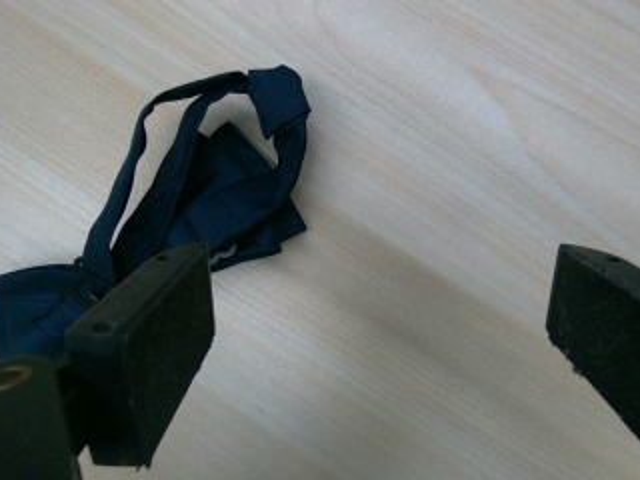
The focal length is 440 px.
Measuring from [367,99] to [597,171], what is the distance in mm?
87

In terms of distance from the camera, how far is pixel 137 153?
154 mm

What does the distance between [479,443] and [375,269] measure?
0.072 m

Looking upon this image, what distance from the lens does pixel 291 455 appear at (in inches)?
6.21

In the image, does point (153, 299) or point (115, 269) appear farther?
point (115, 269)

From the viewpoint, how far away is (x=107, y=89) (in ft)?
0.549

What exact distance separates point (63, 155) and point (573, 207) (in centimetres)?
18.9

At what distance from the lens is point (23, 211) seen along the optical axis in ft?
0.555

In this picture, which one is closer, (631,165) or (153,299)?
(153,299)

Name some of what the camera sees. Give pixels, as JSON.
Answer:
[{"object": "dark bow tie", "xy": [199, 201]}]

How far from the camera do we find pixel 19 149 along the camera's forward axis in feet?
0.557

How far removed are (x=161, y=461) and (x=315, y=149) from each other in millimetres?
128

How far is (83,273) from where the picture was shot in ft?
0.521

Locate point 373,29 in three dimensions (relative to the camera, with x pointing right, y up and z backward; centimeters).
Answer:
(2.0, 7.8, -15.9)

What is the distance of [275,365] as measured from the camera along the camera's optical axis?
159mm

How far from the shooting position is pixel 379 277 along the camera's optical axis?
6.16 inches

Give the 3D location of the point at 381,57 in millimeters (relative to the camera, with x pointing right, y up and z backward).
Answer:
(23, 67, -158)
